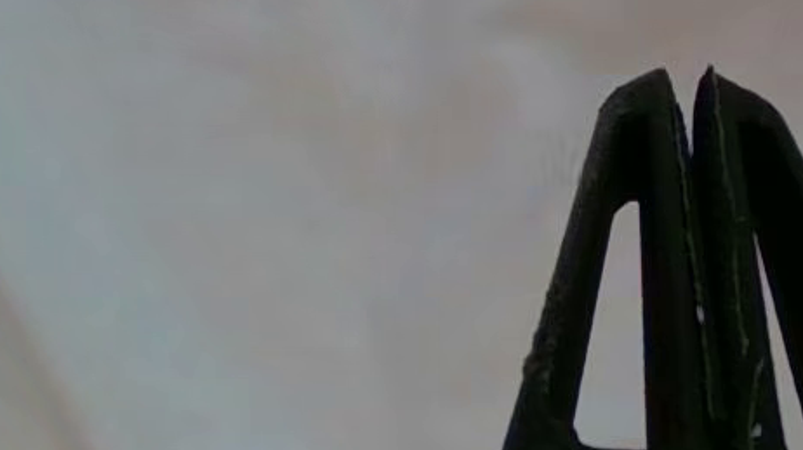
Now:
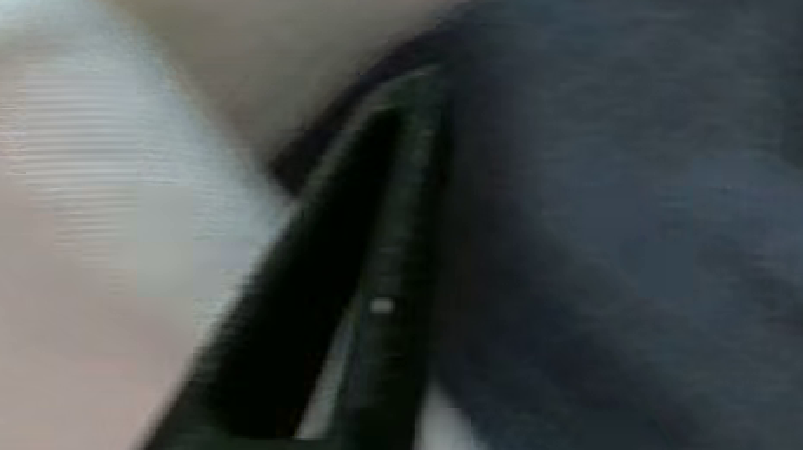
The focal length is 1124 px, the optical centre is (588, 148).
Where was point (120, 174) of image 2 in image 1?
out of view
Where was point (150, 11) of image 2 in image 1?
out of view
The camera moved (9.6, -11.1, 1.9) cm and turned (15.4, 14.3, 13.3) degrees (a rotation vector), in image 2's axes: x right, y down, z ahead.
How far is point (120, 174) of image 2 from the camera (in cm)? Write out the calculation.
Same point in image 1: out of view, so can't triangulate
Estimated depth: about 13.4 cm
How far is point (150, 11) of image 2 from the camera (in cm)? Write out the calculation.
Same point in image 1: out of view, so can't triangulate
Estimated depth: about 13.7 cm
